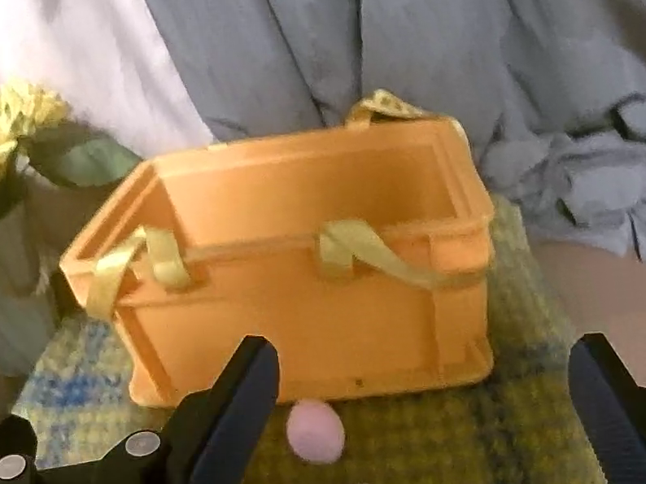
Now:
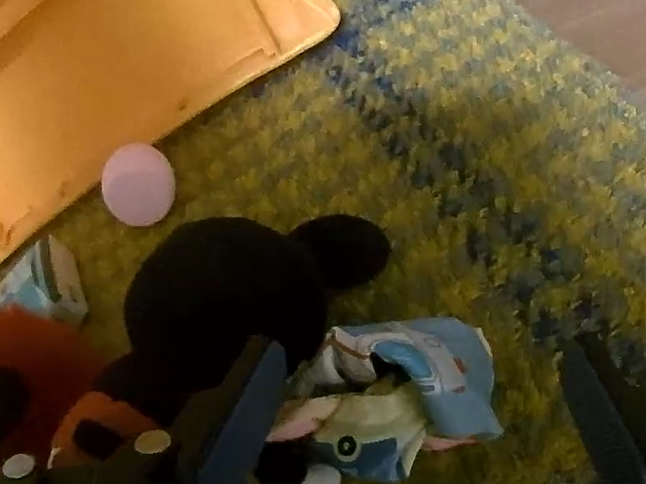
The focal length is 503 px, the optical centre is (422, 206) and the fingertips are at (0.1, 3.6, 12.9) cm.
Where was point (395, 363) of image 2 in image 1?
out of view
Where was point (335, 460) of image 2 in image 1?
out of view
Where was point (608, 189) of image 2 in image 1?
out of view
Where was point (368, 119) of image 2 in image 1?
[490, 457]
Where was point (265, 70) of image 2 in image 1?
[428, 386]
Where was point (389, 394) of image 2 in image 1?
out of view
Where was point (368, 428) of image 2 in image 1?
out of view
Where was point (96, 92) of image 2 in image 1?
[299, 348]
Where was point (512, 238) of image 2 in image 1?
out of view
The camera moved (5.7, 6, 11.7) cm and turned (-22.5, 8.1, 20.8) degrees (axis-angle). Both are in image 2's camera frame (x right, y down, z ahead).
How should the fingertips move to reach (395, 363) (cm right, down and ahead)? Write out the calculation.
In image 1: out of view, so can't triangulate
Estimated depth ≈ 11.4 cm
Right of the camera = (x - centre x) * depth / focal length = (395 - 422) * 11.4 / 503 = -0.6 cm
Down from the camera = (y - centre y) * depth / focal length = (363 - 206) * 11.4 / 503 = 3.6 cm
Offset = (right, down, depth) - fingertips = (-0.6, 3.6, 11.4) - (0.1, 3.6, 12.9) = (-0.7, 0.0, -1.5) cm
Would closing now pinch that exact spot? yes
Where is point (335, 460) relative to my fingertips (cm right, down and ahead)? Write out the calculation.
In image 1: out of view, so can't triangulate
Estimated depth ≈ 11.1 cm
Right of the camera ≈ -2.1 cm
Down from the camera ≈ 6.3 cm
Offset = (right, down, depth) - fingertips = (-2.1, 6.3, 11.1) - (0.1, 3.6, 12.9) = (-2.2, 2.7, -1.8) cm
Would closing now pinch that exact spot? no
